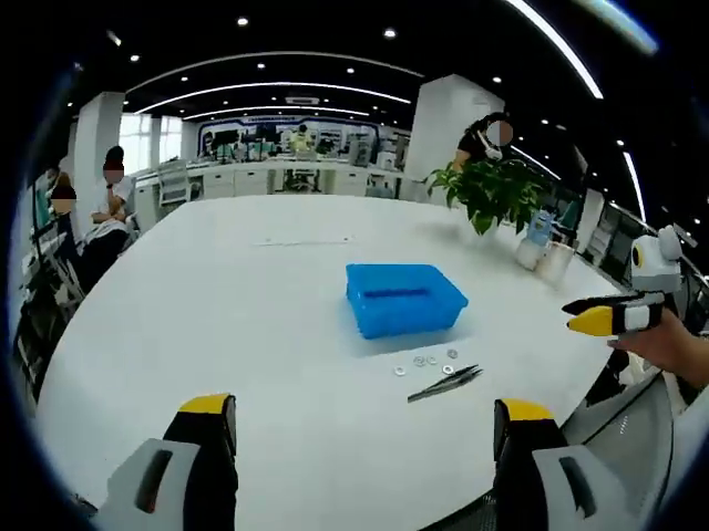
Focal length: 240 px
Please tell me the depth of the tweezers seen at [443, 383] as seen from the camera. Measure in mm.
The range from the camera to the tweezers seen at [443, 383] is 265mm.
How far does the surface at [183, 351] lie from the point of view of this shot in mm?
Relative to the camera, the surface at [183, 351] sits at a depth of 232mm.
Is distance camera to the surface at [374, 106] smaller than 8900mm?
Yes.
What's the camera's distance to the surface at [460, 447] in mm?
The estimated depth of the surface at [460, 447] from the camera is 190mm.
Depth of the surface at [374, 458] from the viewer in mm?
From the lens, the surface at [374, 458] is about 178mm away.
